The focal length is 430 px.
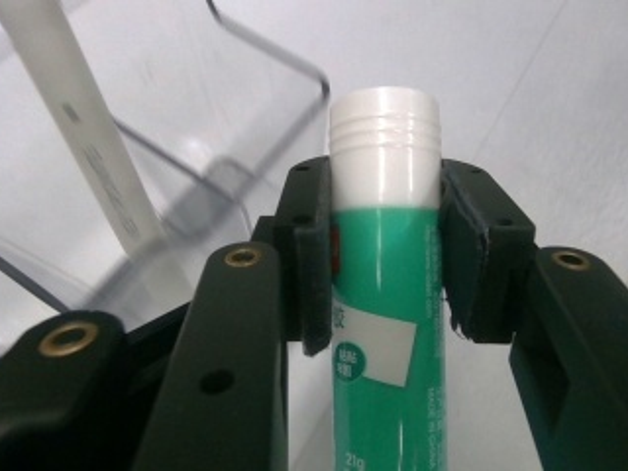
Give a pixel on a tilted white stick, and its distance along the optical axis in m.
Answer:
(87, 138), 0.112 m

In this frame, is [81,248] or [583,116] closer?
[81,248]

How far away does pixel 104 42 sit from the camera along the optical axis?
239mm

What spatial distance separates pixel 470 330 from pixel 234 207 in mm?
141

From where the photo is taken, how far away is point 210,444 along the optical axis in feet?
0.153

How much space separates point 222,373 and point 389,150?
0.207 ft

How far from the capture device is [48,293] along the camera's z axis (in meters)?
0.189

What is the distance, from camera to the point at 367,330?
3.58 inches

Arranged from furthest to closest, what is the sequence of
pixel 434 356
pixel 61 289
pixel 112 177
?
pixel 61 289 → pixel 112 177 → pixel 434 356

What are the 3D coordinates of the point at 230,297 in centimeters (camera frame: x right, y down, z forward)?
(-1.3, 1.0, 6.9)

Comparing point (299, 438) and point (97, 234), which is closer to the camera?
point (299, 438)

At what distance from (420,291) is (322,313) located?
2.3 centimetres

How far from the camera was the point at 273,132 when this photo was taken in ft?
0.716

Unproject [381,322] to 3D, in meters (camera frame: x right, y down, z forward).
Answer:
(0.015, 0.019, 0.090)

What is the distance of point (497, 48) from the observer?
24.6 cm

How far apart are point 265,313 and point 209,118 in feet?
0.578

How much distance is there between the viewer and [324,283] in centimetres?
8.3

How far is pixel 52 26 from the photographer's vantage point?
9.7cm
